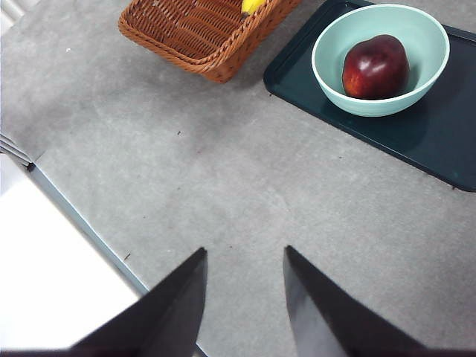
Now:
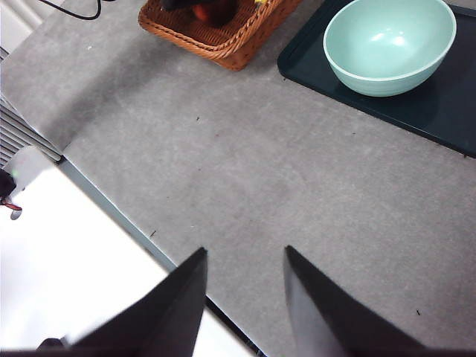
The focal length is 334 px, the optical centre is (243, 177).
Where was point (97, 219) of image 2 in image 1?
[68, 238]
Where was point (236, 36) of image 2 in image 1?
[220, 49]
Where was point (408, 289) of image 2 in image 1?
hidden
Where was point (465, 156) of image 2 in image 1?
[453, 188]
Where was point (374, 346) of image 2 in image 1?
on the gripper
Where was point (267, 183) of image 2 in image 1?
[249, 207]
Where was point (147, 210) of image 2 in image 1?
[122, 230]
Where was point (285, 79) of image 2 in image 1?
[271, 95]
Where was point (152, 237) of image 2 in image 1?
[126, 260]
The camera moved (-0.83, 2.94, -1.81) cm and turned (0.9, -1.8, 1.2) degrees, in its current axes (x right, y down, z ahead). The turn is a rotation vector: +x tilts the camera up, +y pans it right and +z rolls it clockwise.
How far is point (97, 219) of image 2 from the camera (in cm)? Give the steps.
Match in image 1: (68, 238)
Lens distortion: small
With the camera's turn undone = (68, 238) rotated by (-0.9, 1.8, -1.2) degrees = (82, 246)
Parallax in y = 246 - 219 = 27 px
Pixels from centre = 246 - 177 = 69 px
Depth = (focal length * move down - pixels from centre * move ahead) / parallax = (334 * 2.94 - 69 * (-1.81)) / 27 = (981.96 - (-124.89)) / 27 = 1106.85 / 27 = 41.0 cm
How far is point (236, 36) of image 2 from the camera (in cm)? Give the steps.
Match in image 1: (220, 49)
Lens distortion: small
With the camera's turn undone = (220, 49) rotated by (-0.9, 1.8, -1.2) degrees = (228, 56)
Parallax in y = 56 - 36 = 20 px
Pixels from centre = 56 - 177 = -121 px
Depth = (focal length * move down - pixels from centre * move ahead) / parallax = (334 * 2.94 - (-121) * (-1.81)) / 20 = (981.96 - 219.01) / 20 = 762.95 / 20 = 38.1 cm
